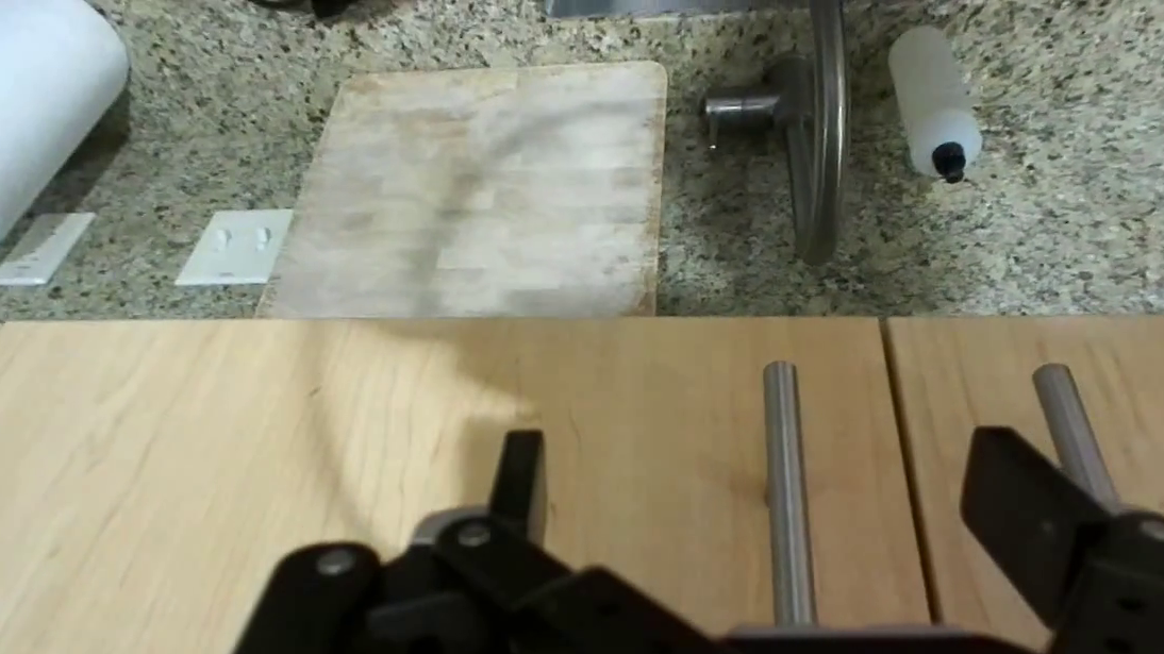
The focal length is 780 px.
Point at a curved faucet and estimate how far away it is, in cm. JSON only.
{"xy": [827, 138], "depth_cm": 54.4}
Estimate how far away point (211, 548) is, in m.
0.28
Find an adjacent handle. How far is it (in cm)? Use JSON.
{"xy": [1076, 435], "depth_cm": 24.6}
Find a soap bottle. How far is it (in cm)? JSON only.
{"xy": [932, 100], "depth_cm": 74.5}
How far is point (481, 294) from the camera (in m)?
0.72
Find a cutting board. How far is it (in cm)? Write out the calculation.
Position in the image: (481, 193)
Edges: (300, 190), (661, 189)
Size in pixels = √((661 − 300)² + (190 − 189)²) = 361 px
True size ≈ 37.9 cm
Distance = focal length × true size ÷ size in pixels = 780 × 37.9 ÷ 361 = 81.9 cm
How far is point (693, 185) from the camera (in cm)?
84.3
